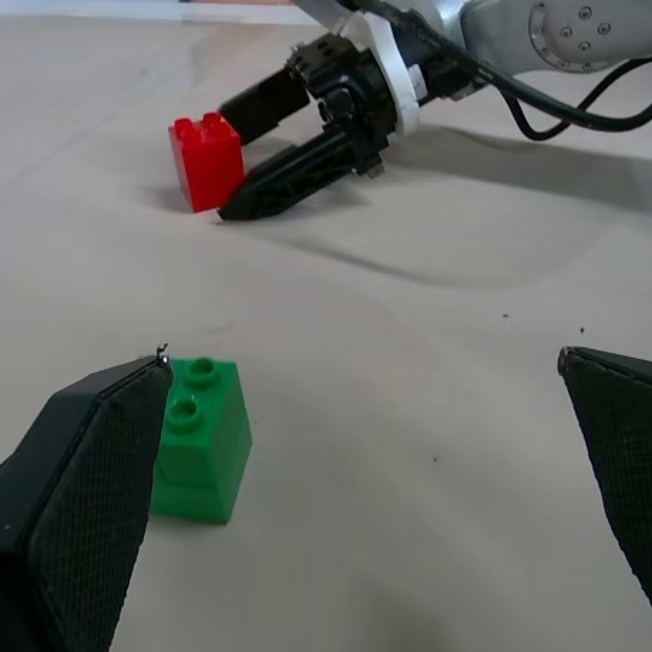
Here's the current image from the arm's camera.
Which vertical rule-of-thirds line is the red cube at (205, 145) farther from: left or right?
Right.
Would `dist(the green cube at (205, 442)) > dist(the red cube at (205, 145))` evaluate to true, with dist measured from the camera?
No.
To keep a napkin apart from the red cube at (205, 145), which side of the photo, left or right, should it be placed on?
Right.
